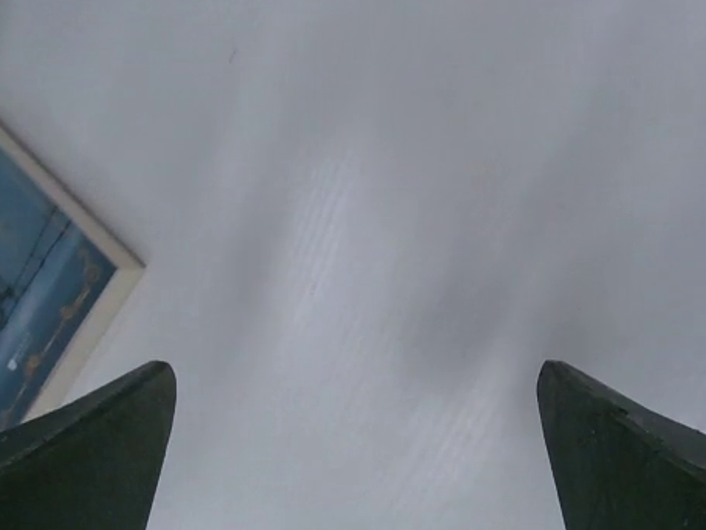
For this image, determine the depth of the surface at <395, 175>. 9.9 in
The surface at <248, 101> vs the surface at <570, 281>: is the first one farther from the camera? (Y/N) Y
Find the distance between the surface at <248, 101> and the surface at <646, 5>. 6.5 in
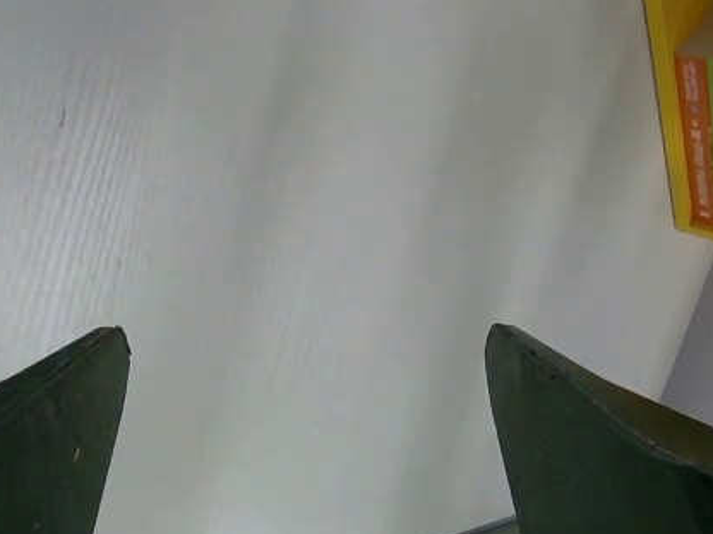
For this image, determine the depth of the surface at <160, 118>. 10.9 in
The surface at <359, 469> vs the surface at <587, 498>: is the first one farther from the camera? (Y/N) Y
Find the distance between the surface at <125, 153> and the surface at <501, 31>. 9.7 in
